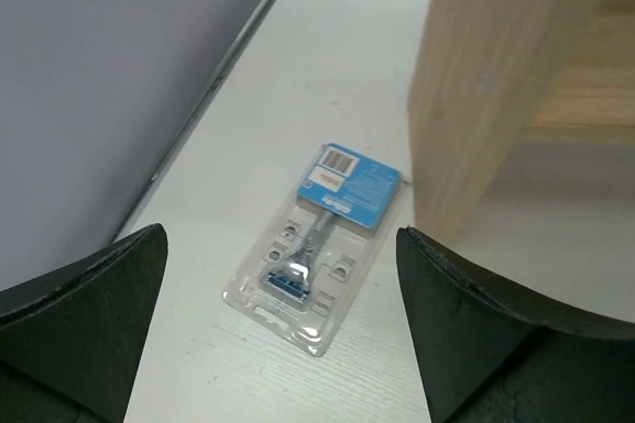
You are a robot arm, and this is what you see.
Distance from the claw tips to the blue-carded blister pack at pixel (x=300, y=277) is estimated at 24.7 centimetres.
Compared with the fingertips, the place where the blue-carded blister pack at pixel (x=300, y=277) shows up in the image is lower.
